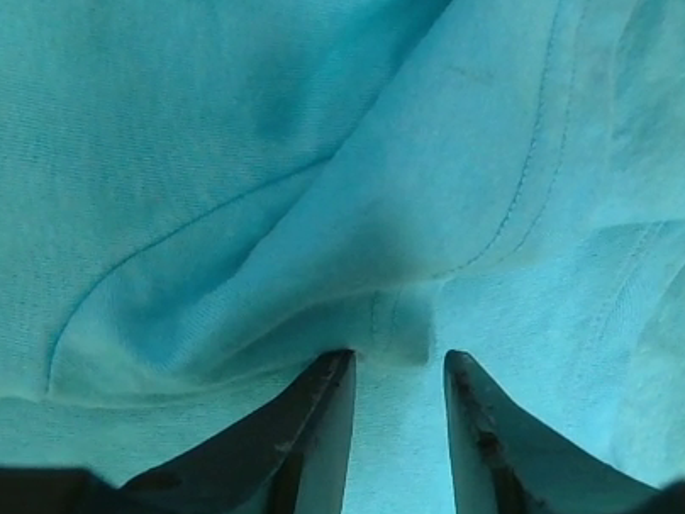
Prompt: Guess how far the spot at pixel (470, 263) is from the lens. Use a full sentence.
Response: The spot at pixel (470, 263) lies at roughly 131 millimeters from the camera.

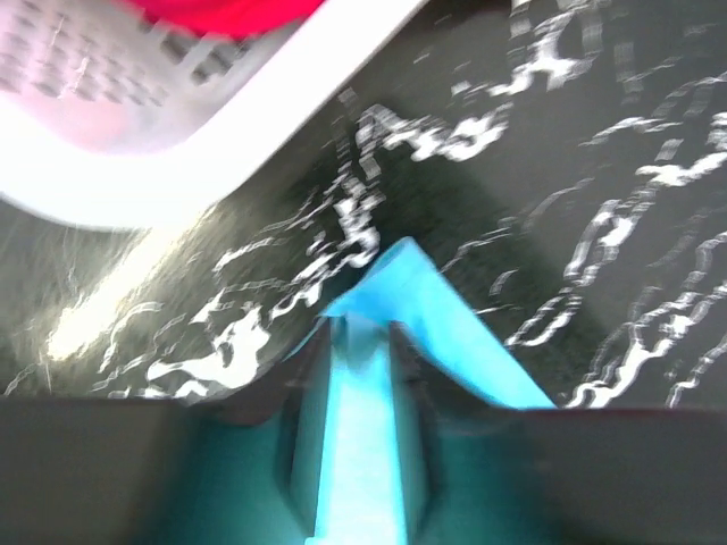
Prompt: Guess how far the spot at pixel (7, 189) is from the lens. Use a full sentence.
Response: The spot at pixel (7, 189) lies at roughly 90 millimeters from the camera.

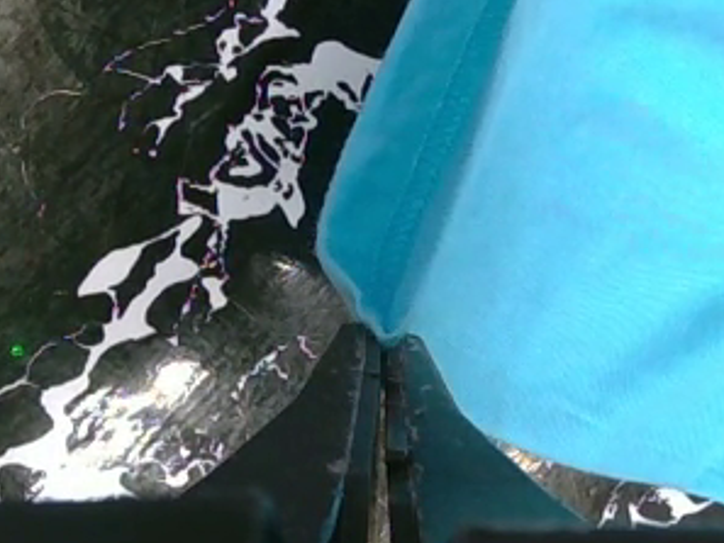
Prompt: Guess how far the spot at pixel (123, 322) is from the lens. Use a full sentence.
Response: The spot at pixel (123, 322) lies at roughly 212 millimeters from the camera.

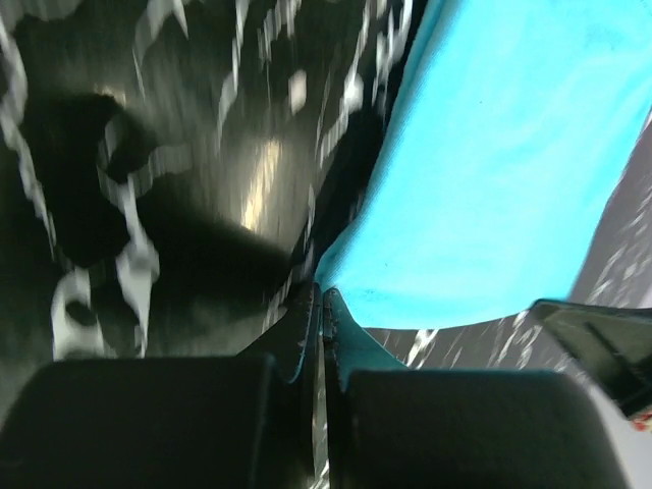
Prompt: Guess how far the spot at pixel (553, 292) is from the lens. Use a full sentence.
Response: The spot at pixel (553, 292) lies at roughly 292 millimeters from the camera.

